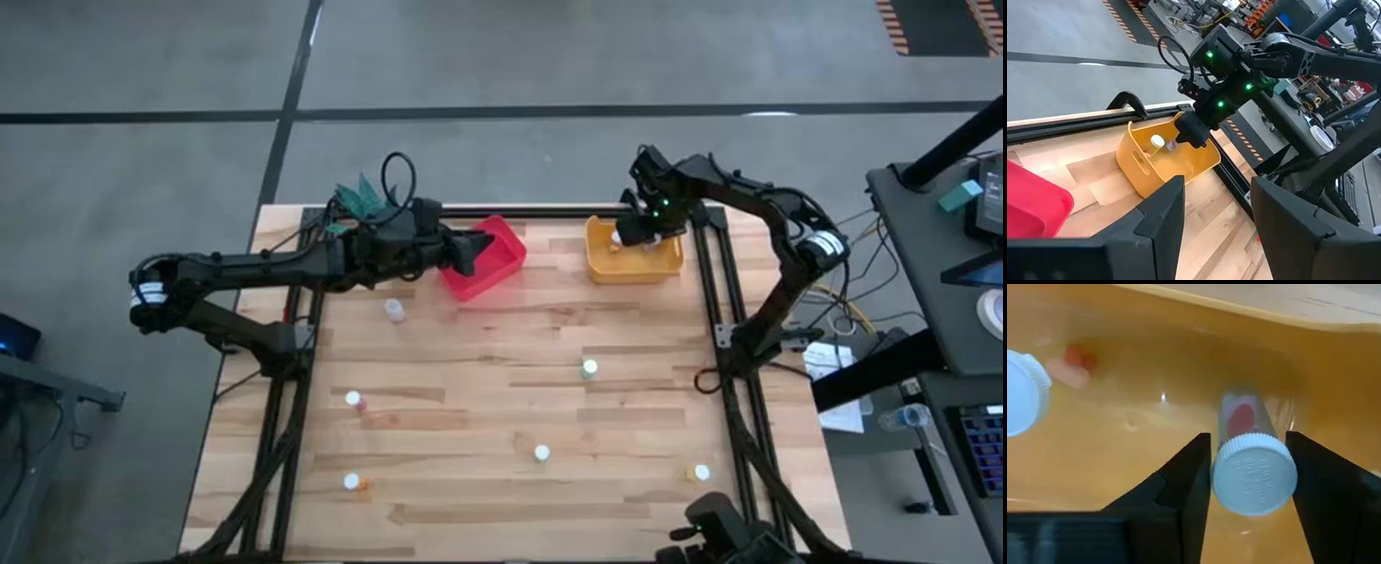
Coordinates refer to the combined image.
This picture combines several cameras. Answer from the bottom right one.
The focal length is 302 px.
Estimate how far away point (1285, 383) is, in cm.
15.3
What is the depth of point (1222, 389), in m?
0.15
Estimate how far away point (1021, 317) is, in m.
0.14
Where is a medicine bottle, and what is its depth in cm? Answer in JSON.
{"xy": [1250, 462], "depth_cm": 9.0}
